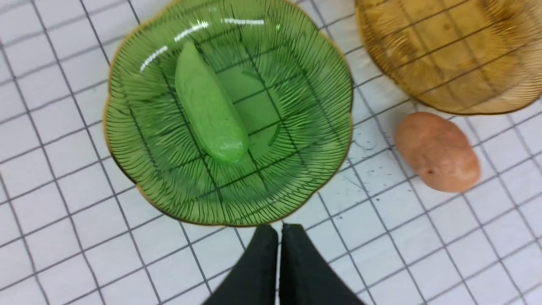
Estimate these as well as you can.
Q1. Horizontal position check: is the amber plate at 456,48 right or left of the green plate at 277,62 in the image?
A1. right

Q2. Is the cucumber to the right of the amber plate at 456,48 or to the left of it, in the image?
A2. left

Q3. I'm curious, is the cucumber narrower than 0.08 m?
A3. yes

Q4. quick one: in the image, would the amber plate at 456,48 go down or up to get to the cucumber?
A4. down

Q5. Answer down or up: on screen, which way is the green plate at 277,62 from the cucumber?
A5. up

